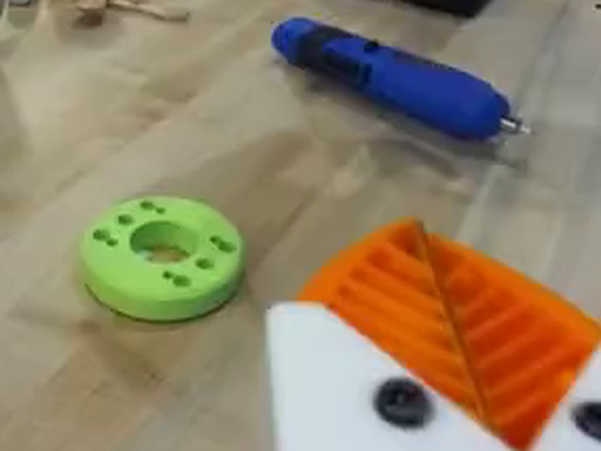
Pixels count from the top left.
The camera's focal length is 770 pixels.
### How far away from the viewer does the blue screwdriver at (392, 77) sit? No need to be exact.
about 59 cm

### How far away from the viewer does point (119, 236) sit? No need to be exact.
about 42 cm

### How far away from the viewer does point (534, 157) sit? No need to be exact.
about 58 cm

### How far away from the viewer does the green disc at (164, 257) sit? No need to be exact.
about 43 cm

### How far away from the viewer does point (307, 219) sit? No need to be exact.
about 49 cm

